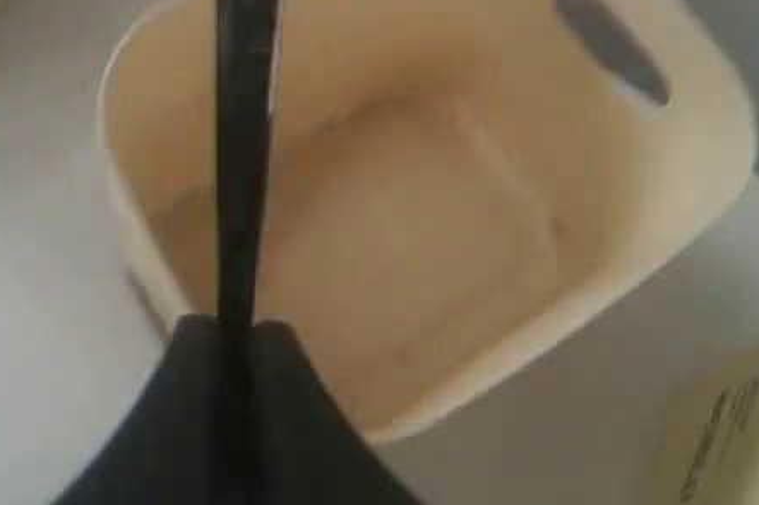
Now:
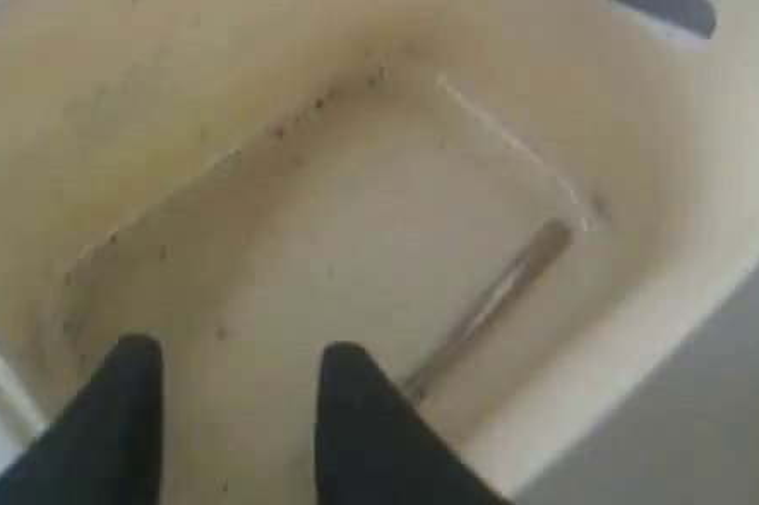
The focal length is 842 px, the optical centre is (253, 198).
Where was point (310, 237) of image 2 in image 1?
[343, 211]
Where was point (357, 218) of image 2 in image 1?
[379, 204]
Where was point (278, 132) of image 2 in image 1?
[328, 129]
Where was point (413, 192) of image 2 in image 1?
[424, 192]
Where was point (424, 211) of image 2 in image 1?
[430, 207]
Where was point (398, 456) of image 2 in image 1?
on the gripper
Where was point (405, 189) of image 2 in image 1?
[418, 188]
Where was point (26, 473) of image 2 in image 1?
on the gripper
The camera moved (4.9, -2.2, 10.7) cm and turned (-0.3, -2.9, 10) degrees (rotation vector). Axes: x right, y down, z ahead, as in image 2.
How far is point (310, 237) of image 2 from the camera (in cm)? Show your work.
Same point in image 1: (343, 211)
Lens distortion: small
With the camera's turn undone = (343, 211) rotated by (0.3, 2.9, -10) degrees = (387, 187)
Shift in x = 387 - 310 = 77 px
Pixels from centre = 387 - 253 = 134 px
Depth = (focal length * move right - pixels from centre * move ahead) / shift = (842 * 4.9 - 134 * 10.7) / 77 = (4125.8 - 1433.8) / 77 = 2692 / 77 = 35.0 cm
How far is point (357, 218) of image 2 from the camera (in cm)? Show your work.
Same point in image 1: (379, 204)
Lens distortion: small
With the camera's turn undone = (379, 204) rotated by (0.3, 2.9, -10) degrees = (421, 174)
Shift in x = 421 - 357 = 64 px
Pixels from centre = 421 - 253 = 168 px
Depth = (focal length * move right - pixels from centre * move ahead) / shift = (842 * 4.9 - 168 * 10.7) / 64 = (4125.8 - 1797.6) / 64 = 2328.2 / 64 = 36.4 cm
